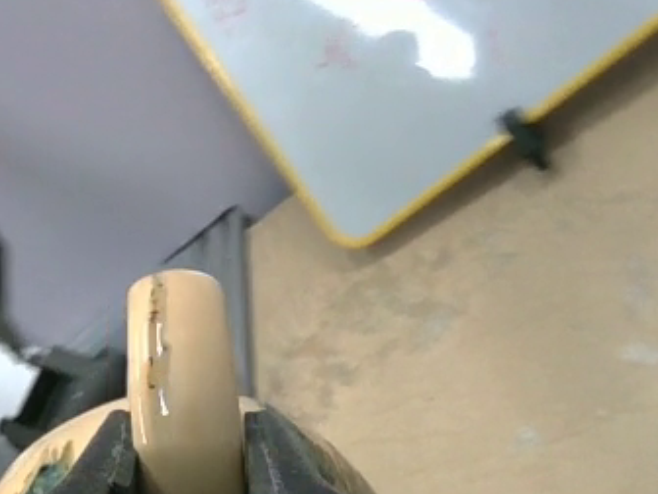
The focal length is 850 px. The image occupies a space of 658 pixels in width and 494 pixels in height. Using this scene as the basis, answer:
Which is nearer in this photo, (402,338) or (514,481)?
(514,481)

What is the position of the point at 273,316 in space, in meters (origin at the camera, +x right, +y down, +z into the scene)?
(-0.045, 0.054, 0.658)

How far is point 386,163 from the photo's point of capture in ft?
1.923

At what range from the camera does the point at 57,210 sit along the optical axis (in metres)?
0.769

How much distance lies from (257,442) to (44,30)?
61.4 cm

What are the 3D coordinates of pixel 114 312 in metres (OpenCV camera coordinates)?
(-0.222, 0.067, 0.854)

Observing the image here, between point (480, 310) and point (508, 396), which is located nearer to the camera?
point (508, 396)

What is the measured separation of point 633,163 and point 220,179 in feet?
1.232

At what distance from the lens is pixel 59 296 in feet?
2.748

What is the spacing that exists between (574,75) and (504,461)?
0.231m

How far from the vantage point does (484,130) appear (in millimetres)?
556

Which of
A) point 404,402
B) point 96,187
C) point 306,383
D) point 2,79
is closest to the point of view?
point 404,402

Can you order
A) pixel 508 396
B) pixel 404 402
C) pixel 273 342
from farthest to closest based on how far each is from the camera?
pixel 273 342 → pixel 404 402 → pixel 508 396

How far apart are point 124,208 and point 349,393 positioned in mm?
331

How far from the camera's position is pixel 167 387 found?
4.71 inches

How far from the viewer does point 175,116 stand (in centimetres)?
72.3

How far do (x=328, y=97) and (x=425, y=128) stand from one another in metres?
0.071

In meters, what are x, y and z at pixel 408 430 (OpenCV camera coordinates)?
(0.044, 0.106, 0.496)

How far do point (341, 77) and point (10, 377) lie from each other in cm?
29.1

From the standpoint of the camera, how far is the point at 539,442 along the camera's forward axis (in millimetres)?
433

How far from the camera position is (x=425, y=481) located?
0.466 meters

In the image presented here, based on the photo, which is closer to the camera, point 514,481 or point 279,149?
point 514,481

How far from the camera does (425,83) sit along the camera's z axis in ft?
1.858
